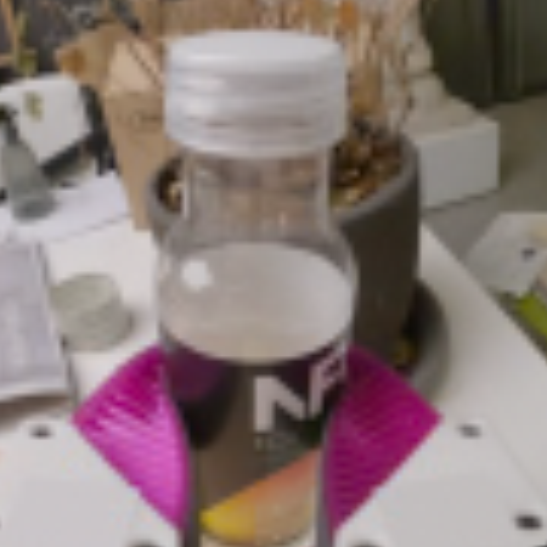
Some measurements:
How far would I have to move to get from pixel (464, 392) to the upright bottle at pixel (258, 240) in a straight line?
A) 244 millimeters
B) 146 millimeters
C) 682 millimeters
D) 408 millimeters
D) 408 millimeters
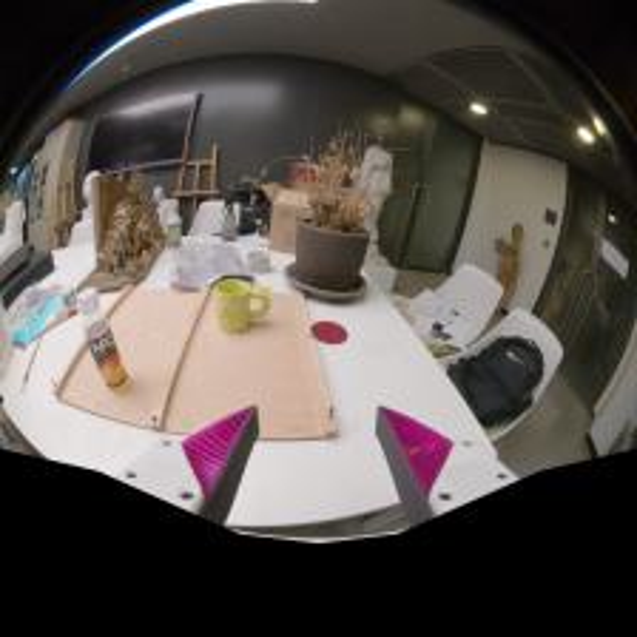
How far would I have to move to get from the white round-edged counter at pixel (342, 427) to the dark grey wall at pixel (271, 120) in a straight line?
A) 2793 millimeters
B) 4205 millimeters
A) 2793 millimeters
